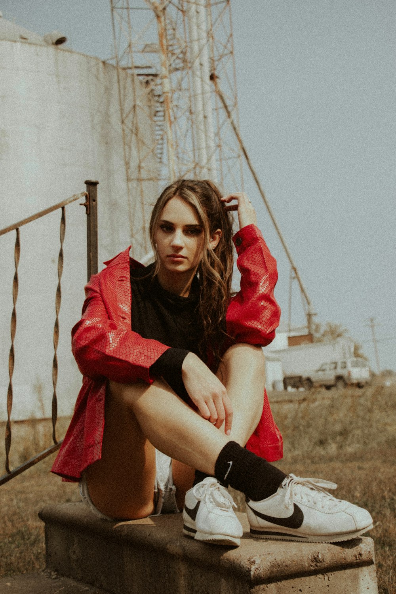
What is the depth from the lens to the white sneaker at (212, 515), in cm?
134.0
